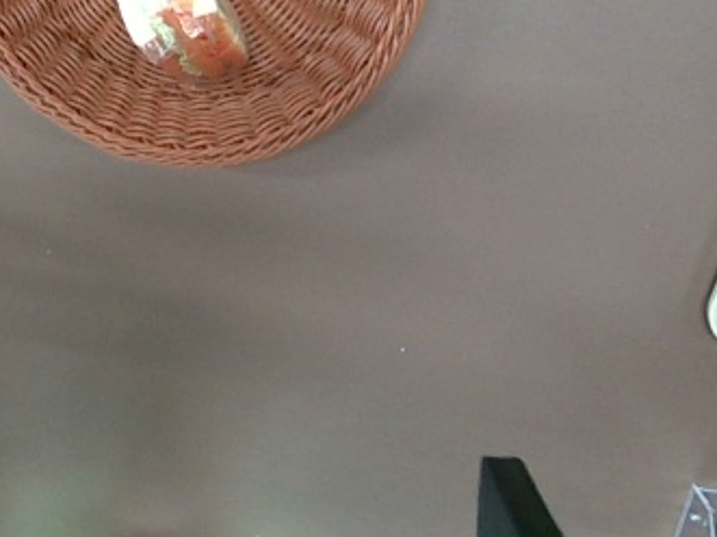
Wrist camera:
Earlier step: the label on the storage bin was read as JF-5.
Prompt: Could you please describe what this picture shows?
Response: A plain grey-brown surface is seen from above, with part of a woven basket holding a wrapped item at the top left, a dark object at the bottom edge, and small parts of a white object and a clear object at the right.

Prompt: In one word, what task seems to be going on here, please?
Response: Unclear

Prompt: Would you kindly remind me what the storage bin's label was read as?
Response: The storage bin's label was read as JF-5.

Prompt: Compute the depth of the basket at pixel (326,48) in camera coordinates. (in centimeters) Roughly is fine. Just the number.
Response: 53

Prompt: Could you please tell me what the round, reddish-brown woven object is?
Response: It is a wicker-style basket.

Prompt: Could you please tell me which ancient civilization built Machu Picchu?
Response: The Inca

